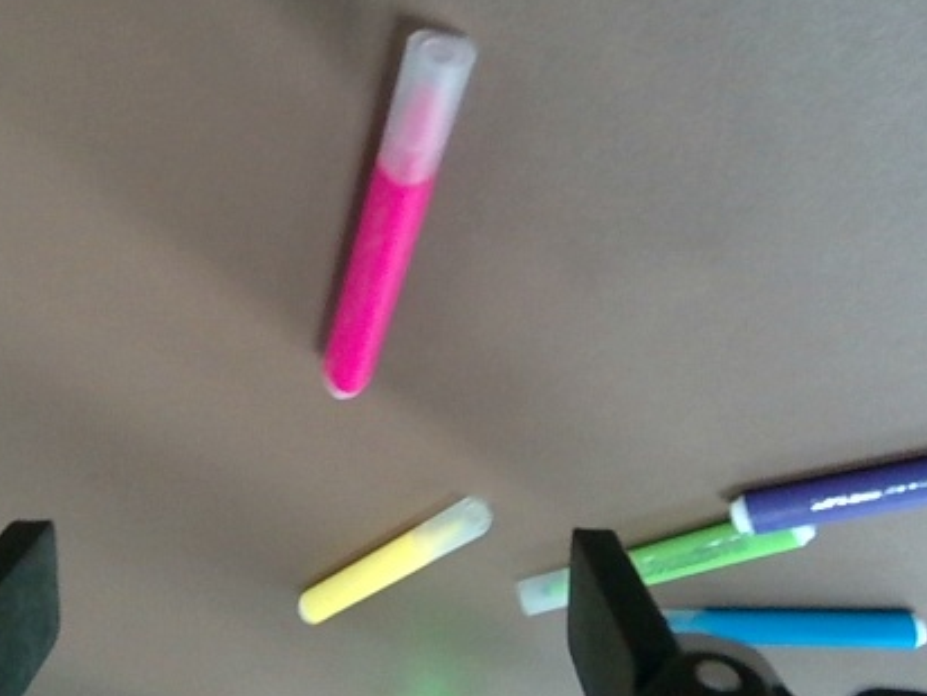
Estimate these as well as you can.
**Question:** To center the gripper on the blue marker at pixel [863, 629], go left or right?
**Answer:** Right!

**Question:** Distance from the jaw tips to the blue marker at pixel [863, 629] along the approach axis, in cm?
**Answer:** Roughly 22.1 cm.

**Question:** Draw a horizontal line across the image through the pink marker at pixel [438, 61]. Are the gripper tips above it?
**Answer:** No.

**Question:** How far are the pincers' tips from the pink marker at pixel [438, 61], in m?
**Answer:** About 0.111 m.

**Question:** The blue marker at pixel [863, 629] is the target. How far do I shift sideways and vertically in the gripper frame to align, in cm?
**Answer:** Right by 23.7 cm / down by 13.1 cm.

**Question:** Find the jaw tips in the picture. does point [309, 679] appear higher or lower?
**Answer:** Lower.

